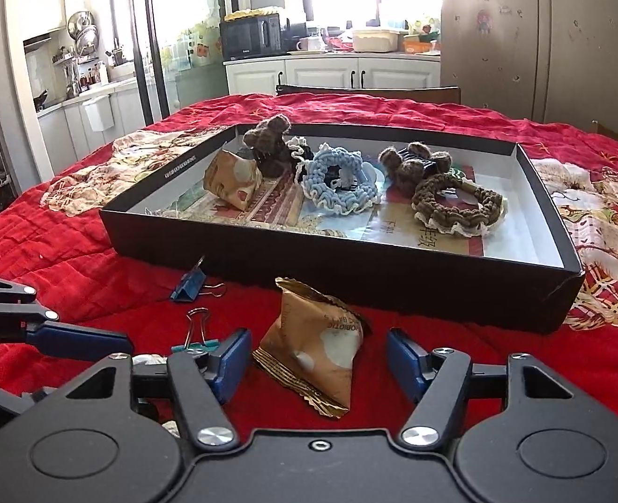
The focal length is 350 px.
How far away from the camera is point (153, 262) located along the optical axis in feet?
0.778

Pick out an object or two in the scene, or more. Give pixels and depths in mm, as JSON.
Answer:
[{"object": "brown snack packet", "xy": [312, 353], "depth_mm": 140}]

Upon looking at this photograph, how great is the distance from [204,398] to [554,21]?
4.901ft

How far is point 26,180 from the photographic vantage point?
110.7 cm

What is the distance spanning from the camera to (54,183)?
16.54 inches

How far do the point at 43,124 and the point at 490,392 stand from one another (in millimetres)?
3998

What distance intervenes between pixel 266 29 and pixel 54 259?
1.972 meters

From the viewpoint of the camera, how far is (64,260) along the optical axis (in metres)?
0.258

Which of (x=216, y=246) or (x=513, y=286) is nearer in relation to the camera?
(x=513, y=286)

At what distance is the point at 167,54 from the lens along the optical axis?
68.22 inches

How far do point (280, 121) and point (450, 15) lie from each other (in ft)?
3.934

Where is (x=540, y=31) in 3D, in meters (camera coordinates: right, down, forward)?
(0.857, -0.821, 0.890)

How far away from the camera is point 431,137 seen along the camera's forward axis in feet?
1.055

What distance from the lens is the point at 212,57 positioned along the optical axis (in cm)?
203.1

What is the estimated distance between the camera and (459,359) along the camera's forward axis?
0.088m

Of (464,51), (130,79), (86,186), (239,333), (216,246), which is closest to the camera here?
(239,333)

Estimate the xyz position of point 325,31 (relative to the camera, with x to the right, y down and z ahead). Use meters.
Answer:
(0.090, -1.337, 1.826)

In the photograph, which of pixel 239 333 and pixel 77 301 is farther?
pixel 77 301
